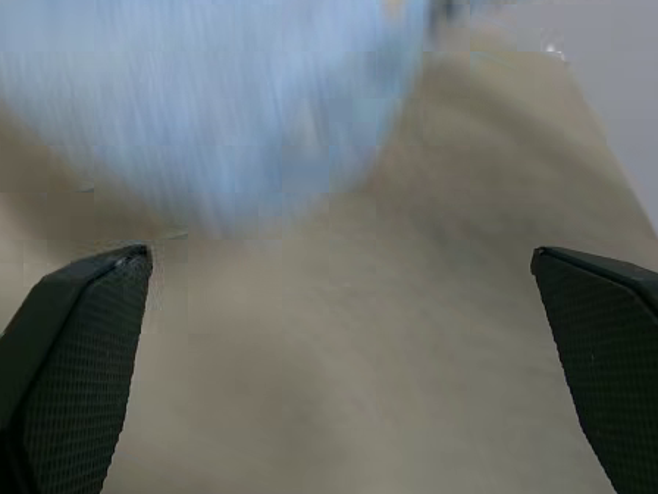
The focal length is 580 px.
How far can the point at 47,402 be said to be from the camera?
6.3 centimetres

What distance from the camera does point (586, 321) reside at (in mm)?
90

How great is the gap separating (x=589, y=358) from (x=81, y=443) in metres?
0.07

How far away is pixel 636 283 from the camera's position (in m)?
0.08

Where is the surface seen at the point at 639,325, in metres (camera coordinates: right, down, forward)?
(0.040, 0.010, 0.077)

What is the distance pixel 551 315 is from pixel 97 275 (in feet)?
0.25

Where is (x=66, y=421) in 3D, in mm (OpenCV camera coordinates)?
(-31, 21, 67)

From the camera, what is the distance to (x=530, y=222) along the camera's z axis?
31.3 centimetres

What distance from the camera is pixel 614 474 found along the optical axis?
0.08m

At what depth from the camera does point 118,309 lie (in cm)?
8.6

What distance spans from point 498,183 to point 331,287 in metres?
0.16

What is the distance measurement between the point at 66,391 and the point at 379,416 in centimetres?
12.4

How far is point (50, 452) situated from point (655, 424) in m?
0.07

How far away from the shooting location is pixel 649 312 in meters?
0.08

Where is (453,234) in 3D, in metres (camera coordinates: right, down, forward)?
(0.057, -0.006, 0.273)

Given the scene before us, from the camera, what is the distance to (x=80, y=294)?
7.3 centimetres

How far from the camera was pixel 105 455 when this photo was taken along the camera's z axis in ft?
0.26

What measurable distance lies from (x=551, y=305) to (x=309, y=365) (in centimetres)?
9.3
